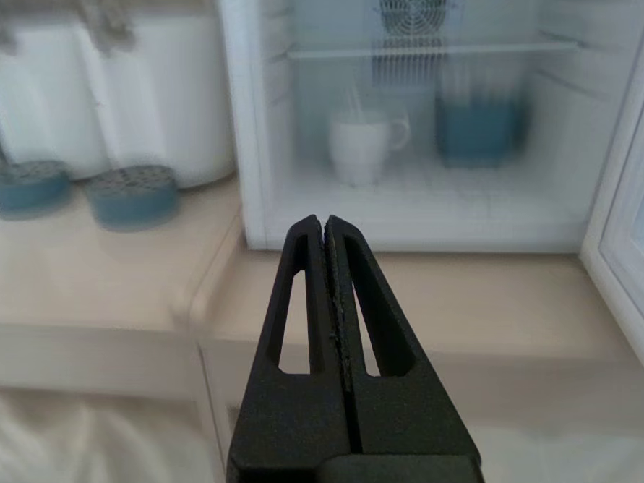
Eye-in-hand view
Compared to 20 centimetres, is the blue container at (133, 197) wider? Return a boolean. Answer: false
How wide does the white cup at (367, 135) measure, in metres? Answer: 0.089 metres
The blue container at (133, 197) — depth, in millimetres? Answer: 601 millimetres
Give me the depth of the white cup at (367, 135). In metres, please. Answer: 0.527 metres
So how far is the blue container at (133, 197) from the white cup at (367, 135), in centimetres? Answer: 30.2 centimetres
